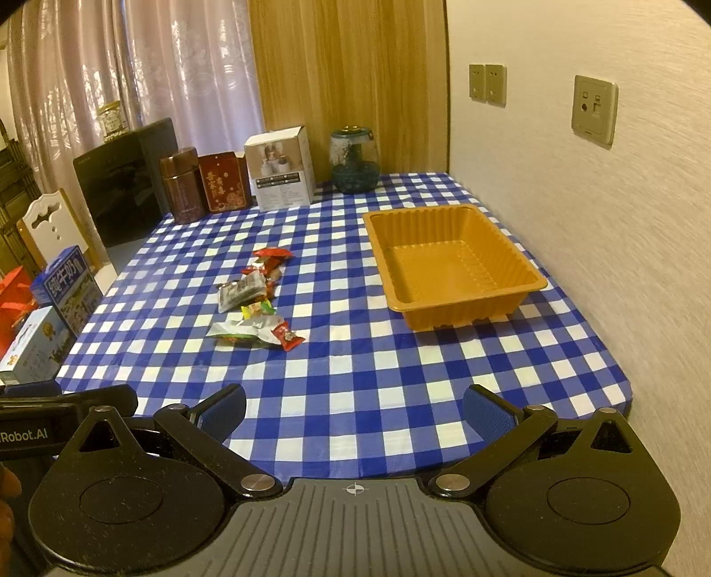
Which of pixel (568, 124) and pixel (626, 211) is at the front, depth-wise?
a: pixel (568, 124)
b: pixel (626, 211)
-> b
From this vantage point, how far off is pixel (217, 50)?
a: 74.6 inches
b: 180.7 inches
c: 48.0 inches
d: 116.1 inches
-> c
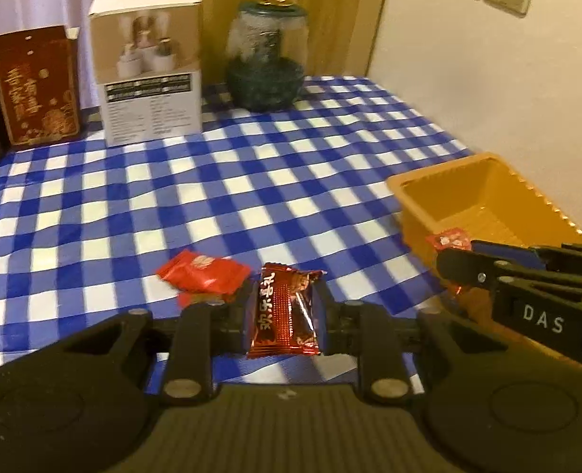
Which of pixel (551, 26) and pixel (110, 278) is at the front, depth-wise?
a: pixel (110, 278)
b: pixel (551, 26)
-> a
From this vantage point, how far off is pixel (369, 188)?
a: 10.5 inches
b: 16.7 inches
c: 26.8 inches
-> b
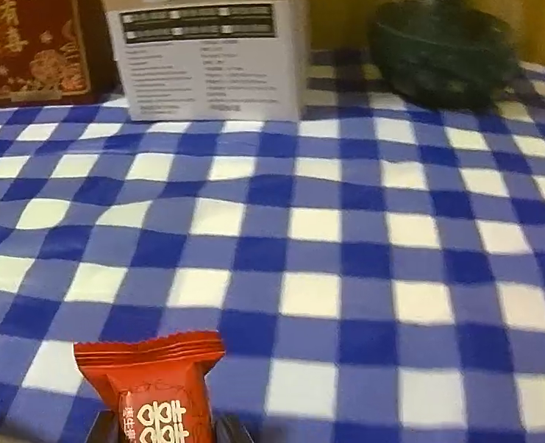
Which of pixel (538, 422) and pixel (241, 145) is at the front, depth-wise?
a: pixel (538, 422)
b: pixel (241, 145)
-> a
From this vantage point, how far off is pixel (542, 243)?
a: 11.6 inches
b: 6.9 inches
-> a
